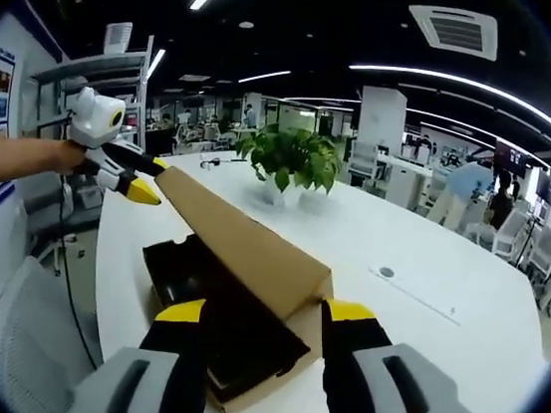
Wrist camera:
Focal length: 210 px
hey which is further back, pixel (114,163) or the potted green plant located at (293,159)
the potted green plant located at (293,159)

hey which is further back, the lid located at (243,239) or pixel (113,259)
pixel (113,259)

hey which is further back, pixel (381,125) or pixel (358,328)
pixel (381,125)

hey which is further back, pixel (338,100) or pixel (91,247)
pixel (338,100)

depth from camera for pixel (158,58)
322.1cm

